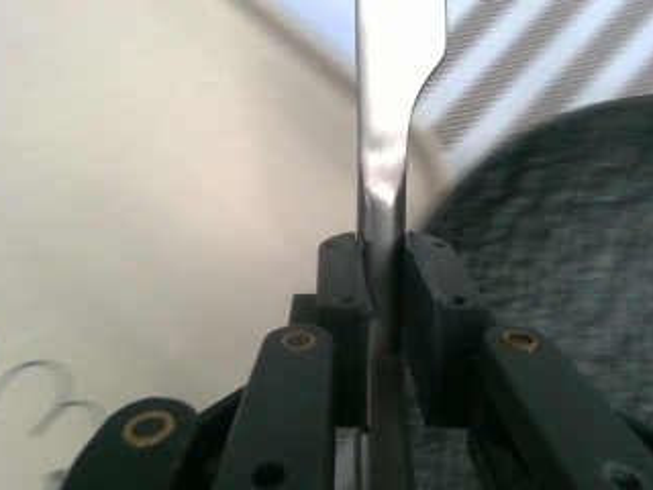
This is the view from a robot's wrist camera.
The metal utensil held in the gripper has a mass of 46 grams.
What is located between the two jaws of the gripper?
A metal utensil.
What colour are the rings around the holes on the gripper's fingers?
The rings are a brassy gold colour.
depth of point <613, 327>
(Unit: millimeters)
Around 147 millimetres
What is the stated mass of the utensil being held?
The stated mass of the utensil is 46 grams.
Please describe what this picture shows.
A black robotic gripper holds a shiny metal utensil resembling a knife above a pale surface, a dark textured round object and a striped material.
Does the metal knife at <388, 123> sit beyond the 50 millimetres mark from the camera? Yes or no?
Yes
